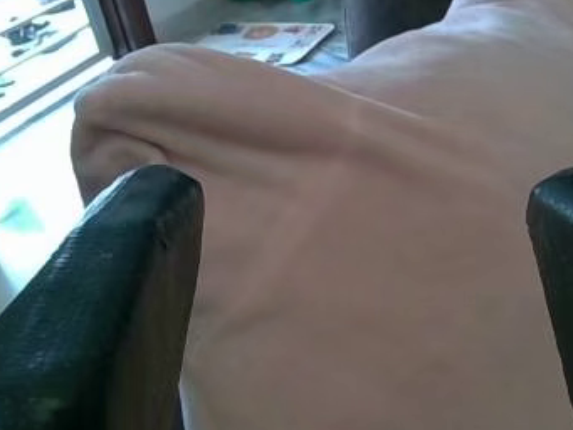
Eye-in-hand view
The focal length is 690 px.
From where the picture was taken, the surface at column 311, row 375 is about 9.3 in away.
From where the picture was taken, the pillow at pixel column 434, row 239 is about 9.8 in away.
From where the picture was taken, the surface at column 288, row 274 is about 9.5 in away.
